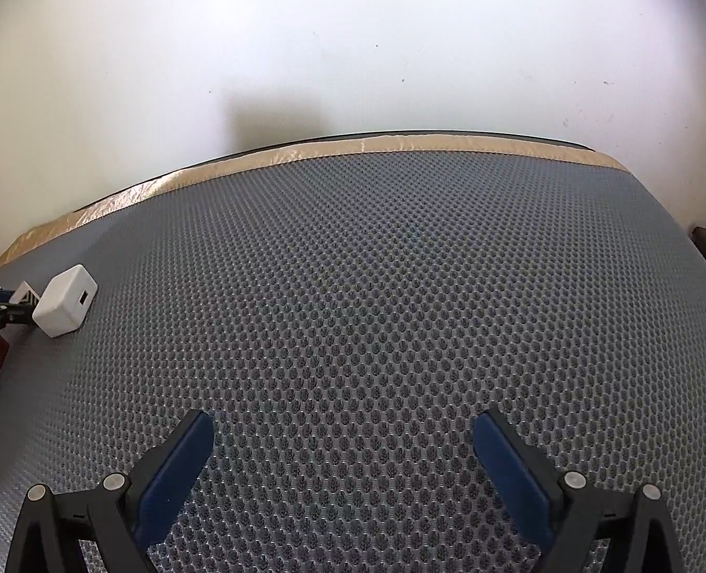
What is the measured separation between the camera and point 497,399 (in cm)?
12.3

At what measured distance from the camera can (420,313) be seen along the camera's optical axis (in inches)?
6.29

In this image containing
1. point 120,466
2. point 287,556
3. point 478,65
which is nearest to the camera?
point 287,556

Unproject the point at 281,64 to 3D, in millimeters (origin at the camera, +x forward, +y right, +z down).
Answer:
(303, -80, -264)

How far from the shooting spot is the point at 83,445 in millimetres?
116

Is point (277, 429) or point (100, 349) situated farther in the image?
point (100, 349)

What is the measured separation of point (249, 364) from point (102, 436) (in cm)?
10.1

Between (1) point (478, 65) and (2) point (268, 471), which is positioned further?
(1) point (478, 65)

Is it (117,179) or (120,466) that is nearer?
(120,466)

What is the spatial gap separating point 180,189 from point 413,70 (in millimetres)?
299

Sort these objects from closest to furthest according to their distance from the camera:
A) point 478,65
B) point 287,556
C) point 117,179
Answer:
point 287,556 < point 478,65 < point 117,179

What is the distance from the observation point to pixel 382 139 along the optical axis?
0.325 m

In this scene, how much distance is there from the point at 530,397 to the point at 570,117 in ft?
1.348

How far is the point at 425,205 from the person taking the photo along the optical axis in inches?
9.01

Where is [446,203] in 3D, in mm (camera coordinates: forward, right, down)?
(230, 70, -64)

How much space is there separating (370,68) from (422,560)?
0.419 m

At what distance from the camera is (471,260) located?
0.184 metres

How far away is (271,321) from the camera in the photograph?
0.166 m

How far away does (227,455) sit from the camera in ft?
0.382

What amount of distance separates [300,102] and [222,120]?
0.339ft

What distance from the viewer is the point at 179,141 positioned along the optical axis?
360mm

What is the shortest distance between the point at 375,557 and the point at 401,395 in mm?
69

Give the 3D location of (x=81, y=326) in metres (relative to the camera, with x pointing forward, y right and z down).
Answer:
(0.184, -0.213, 0.024)
